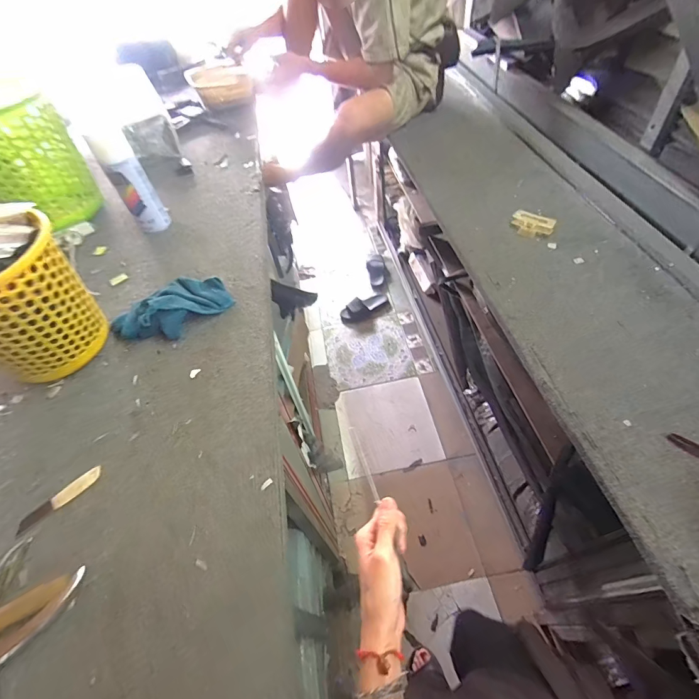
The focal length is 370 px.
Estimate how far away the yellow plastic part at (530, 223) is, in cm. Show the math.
Opposite edges: (511, 218), (554, 230)
Real size across the line of sight ≈ 9.9 cm
Size in pixels = √((554 - 511)² + (230 - 218)²) = 45 px
Depth = focal length × real size / size in pixels = 370 × 9.9 / 45 = 81.4 cm
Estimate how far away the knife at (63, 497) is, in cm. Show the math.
Opposite edges: (15, 532), (101, 469)
Real size across the line of sight ≈ 13.2 cm
Size in pixels = √((101 - 15)² + (532 - 469)²) = 107 px
Depth = focal length × real size / size in pixels = 370 × 13.2 / 107 = 45.6 cm
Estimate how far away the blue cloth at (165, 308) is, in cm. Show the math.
Opposite edges: (123, 340), (222, 281)
Real size across the line of sight ≈ 19.2 cm
Size in pixels = √((222 - 123)² + (340 - 281)²) = 115 px
Depth = focal length × real size / size in pixels = 370 × 19.2 / 115 = 61.8 cm
